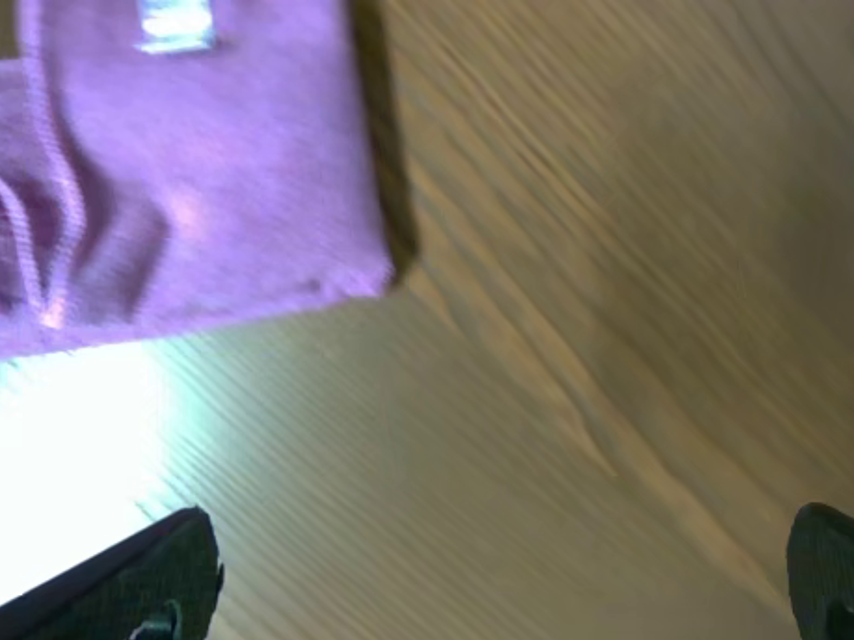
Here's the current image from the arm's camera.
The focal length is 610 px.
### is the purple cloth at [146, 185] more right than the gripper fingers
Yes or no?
no

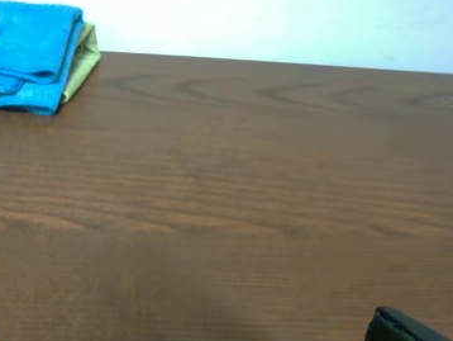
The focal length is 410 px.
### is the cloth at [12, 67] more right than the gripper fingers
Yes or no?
no

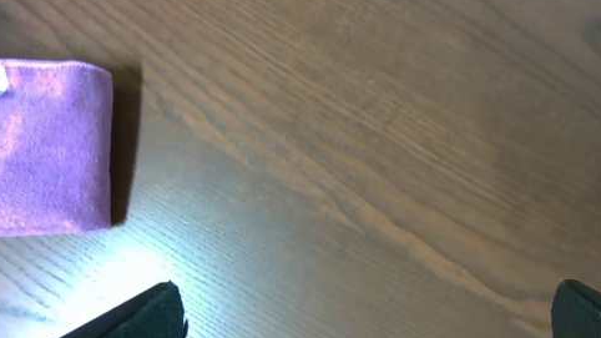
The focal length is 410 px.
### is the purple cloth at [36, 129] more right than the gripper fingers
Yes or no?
no

